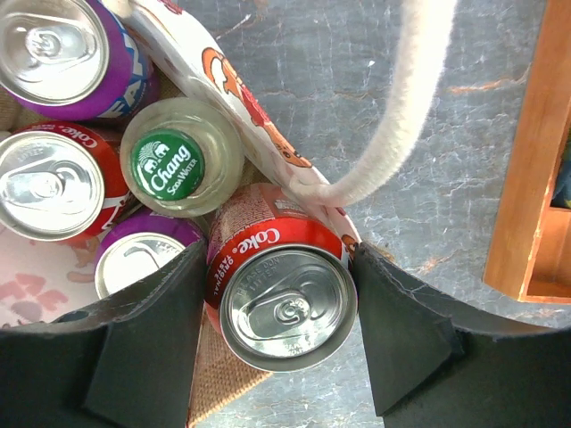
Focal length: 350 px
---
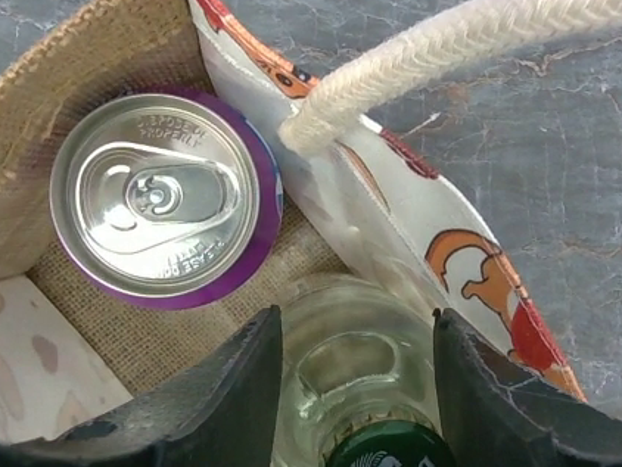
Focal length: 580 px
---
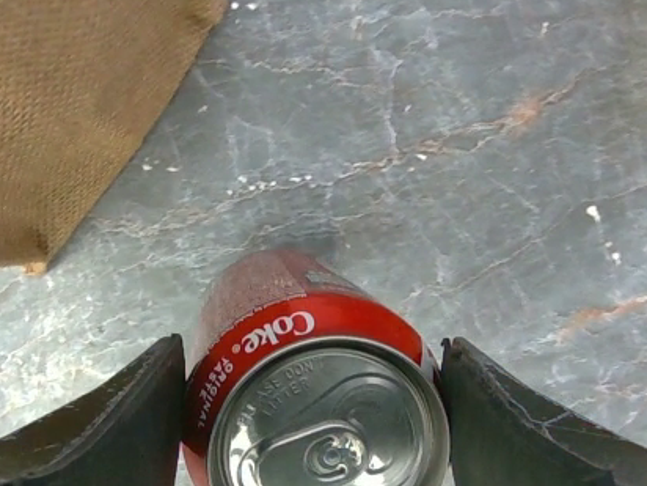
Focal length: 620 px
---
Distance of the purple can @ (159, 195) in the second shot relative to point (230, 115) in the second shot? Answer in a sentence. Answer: The distance separating point (230, 115) in the second shot and the purple can @ (159, 195) in the second shot is roughly 30 millimetres.
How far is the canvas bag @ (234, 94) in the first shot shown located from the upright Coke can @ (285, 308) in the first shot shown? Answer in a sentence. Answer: Measured point to point, the canvas bag @ (234, 94) in the first shot shown and the upright Coke can @ (285, 308) in the first shot shown are 94 millimetres apart.
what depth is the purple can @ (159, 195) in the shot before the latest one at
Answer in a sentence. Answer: Seen from the camera, the purple can @ (159, 195) in the shot before the latest one lies at a depth of 157 millimetres.
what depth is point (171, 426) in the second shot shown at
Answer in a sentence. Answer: The distance between the lens and point (171, 426) in the second shot shown is 78 millimetres.
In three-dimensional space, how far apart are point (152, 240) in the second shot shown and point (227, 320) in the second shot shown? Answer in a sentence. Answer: The direct distance between point (152, 240) in the second shot shown and point (227, 320) in the second shot shown works out to 118 millimetres.
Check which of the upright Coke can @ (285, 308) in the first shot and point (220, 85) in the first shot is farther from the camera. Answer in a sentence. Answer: Of the pair the upright Coke can @ (285, 308) in the first shot and point (220, 85) in the first shot, the one farther out is point (220, 85) in the first shot.
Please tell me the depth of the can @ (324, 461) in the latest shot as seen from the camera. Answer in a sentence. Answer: The scene depth at the can @ (324, 461) in the latest shot is 126 millimetres.
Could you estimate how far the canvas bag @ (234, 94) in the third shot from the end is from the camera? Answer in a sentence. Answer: From where the picture was taken, the canvas bag @ (234, 94) in the third shot from the end is about 153 millimetres away.
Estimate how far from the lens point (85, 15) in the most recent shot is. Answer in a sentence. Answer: Point (85, 15) in the most recent shot is at a depth of 163 millimetres.
